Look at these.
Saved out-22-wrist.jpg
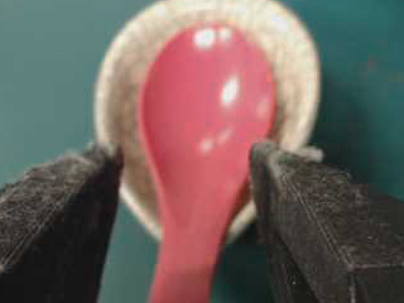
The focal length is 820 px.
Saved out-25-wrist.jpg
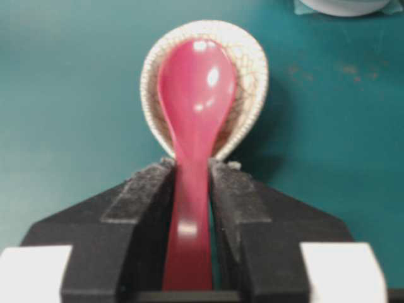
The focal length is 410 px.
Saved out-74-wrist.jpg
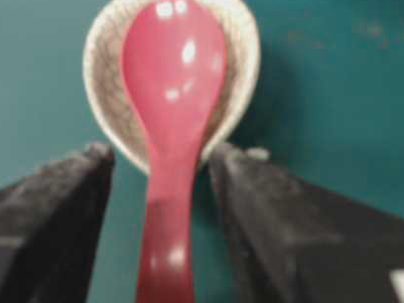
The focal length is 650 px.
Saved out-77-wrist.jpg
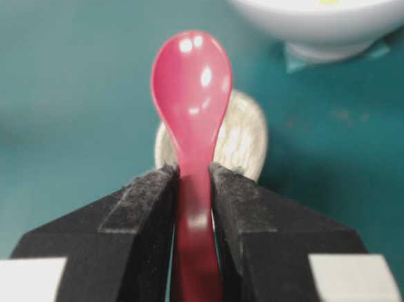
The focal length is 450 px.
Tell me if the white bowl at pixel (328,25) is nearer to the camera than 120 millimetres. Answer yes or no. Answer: no
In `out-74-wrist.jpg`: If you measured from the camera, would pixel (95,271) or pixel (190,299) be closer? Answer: pixel (190,299)
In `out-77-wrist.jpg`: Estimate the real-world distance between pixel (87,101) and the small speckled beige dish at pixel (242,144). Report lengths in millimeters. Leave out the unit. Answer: 135
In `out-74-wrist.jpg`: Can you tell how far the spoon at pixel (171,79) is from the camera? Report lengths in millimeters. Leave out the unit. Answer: 229
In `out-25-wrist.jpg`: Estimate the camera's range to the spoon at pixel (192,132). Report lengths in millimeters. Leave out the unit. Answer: 187
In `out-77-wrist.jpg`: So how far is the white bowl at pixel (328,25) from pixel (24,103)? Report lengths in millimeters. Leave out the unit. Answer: 231
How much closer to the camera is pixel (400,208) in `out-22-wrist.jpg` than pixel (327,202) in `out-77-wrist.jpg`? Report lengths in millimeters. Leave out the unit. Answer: 125
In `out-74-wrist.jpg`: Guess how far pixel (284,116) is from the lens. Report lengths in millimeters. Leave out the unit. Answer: 243
